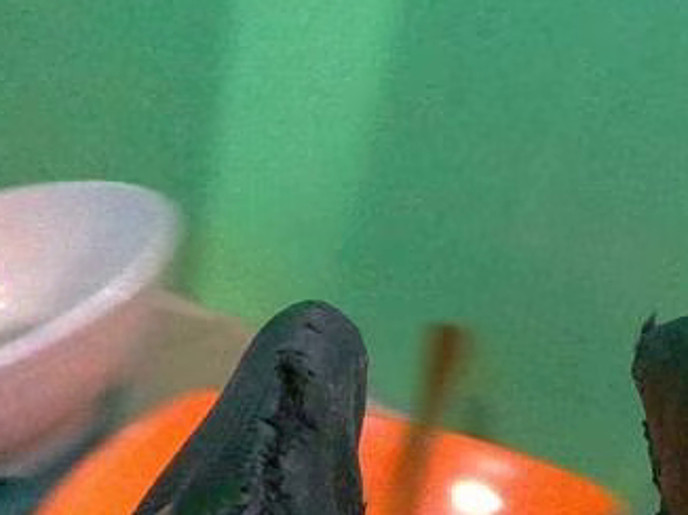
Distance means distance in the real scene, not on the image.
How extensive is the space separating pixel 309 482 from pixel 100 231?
0.287 m

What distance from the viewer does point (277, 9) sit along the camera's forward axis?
0.384 meters

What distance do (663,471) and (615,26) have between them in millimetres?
252

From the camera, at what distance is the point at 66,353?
0.243 meters

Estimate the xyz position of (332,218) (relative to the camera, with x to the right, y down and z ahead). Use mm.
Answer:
(-4, -17, 394)

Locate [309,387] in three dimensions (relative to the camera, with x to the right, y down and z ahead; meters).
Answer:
(-0.003, 0.012, 0.078)

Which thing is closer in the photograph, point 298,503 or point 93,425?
point 298,503

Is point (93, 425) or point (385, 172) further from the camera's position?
point (385, 172)

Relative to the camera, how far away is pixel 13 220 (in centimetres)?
35.5

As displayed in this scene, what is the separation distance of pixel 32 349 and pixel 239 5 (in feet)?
0.705

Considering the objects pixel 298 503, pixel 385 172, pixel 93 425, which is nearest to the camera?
pixel 298 503

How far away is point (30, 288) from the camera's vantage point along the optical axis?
34.7 centimetres

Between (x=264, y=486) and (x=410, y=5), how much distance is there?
1.015ft

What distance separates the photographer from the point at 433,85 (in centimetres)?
35.1

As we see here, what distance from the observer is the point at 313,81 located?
15.07 inches

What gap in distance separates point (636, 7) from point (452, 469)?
17.7 cm

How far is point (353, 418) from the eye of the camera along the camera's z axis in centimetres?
8.7

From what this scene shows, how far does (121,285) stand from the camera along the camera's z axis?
255 millimetres

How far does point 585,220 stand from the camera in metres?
0.328

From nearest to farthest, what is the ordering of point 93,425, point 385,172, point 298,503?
point 298,503, point 93,425, point 385,172

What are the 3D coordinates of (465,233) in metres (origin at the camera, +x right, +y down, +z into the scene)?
(0.052, -0.010, 0.358)

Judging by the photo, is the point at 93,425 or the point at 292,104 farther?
the point at 292,104

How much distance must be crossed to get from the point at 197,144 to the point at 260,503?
1.235 ft
